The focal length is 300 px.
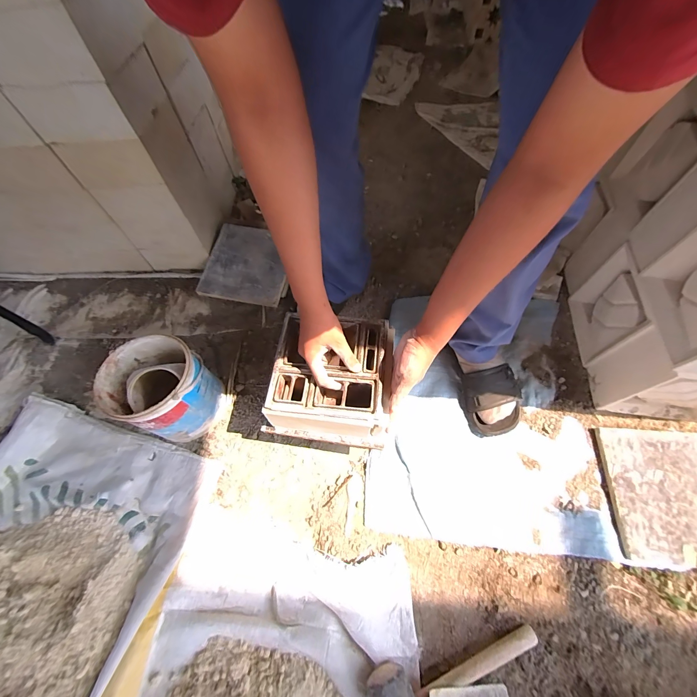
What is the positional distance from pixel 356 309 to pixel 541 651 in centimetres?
77.7

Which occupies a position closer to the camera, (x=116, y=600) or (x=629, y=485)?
(x=116, y=600)

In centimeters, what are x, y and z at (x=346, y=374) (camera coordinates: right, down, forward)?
(-0.4, 4.4, 51.4)

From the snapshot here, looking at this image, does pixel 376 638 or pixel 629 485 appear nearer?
pixel 376 638

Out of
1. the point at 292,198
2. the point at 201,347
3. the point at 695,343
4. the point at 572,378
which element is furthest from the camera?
the point at 201,347

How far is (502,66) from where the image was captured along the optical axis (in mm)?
357

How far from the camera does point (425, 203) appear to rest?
3.491ft

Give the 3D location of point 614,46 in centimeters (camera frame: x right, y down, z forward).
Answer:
(16.8, -19.1, 18.9)

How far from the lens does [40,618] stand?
512mm

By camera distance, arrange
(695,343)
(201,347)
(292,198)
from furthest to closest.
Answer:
(201,347) > (695,343) > (292,198)

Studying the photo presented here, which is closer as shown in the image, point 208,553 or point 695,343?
point 695,343

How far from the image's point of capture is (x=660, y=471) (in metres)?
0.596

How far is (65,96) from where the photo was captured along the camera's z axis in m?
0.561

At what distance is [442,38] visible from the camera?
1.624m

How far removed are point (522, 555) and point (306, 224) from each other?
2.308ft

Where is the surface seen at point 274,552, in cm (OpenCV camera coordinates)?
(-14.2, 39.4, 57.5)

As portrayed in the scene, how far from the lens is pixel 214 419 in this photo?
70.1 centimetres

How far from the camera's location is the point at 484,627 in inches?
20.92

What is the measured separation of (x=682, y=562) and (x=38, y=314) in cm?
162.9

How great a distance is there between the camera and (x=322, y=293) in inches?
18.24

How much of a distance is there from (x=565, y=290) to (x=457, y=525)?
0.661 metres

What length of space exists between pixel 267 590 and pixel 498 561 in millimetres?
437

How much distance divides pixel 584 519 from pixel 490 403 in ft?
0.883
